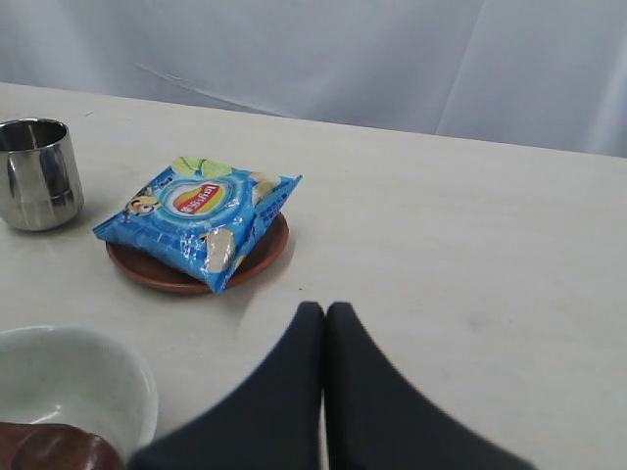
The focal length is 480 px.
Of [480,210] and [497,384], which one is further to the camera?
[480,210]

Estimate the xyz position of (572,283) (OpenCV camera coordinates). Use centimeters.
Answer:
(23.4, 6.1, 43.8)

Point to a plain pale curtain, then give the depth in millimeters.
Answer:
[391,59], 846 millimeters

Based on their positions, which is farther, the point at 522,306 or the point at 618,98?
the point at 618,98

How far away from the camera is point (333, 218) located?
19.54 inches

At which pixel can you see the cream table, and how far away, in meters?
(490, 245), 0.479 meters

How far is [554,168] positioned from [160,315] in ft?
1.731

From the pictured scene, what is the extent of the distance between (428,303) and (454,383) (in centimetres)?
7.8

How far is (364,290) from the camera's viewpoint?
409mm

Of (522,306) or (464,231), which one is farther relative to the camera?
(464,231)

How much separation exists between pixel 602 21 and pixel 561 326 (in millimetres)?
613

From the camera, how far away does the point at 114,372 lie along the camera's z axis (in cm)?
27.3

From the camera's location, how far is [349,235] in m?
0.473

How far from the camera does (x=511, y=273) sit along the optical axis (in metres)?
0.443

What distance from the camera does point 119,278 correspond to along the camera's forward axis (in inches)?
15.76

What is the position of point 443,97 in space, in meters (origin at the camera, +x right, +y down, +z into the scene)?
(0.235, -0.211, 0.869)

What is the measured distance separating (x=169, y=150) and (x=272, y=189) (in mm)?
245

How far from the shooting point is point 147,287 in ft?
1.282

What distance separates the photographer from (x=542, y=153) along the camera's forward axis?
0.676m
